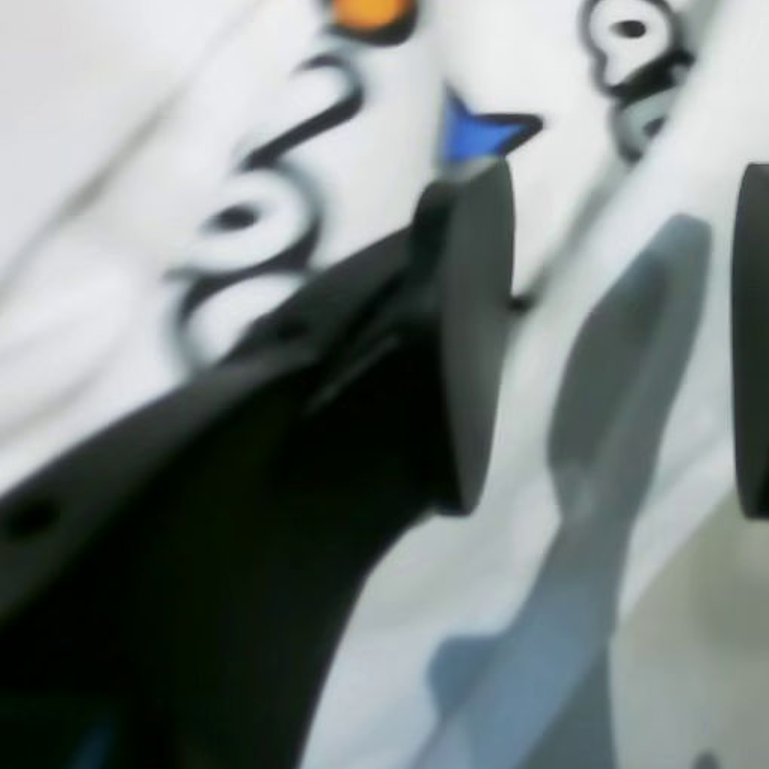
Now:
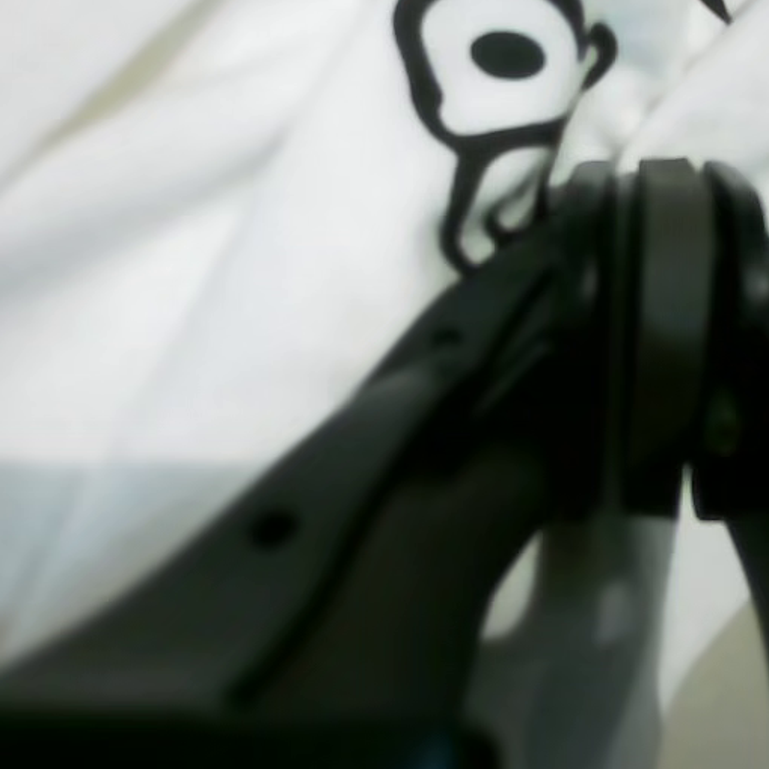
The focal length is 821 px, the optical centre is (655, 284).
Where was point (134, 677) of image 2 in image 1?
on the gripper
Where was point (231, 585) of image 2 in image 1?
on the gripper
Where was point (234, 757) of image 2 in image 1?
on the gripper
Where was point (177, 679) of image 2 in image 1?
on the gripper
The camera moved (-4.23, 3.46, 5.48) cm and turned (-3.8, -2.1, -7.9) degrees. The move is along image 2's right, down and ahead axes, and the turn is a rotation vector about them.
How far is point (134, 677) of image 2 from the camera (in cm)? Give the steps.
In image 1: it moves with the camera, so can't triangulate
Depth by eye ~ 5.0 cm
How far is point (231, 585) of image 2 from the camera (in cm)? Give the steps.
In image 1: it moves with the camera, so can't triangulate
Depth by eye ~ 5.8 cm
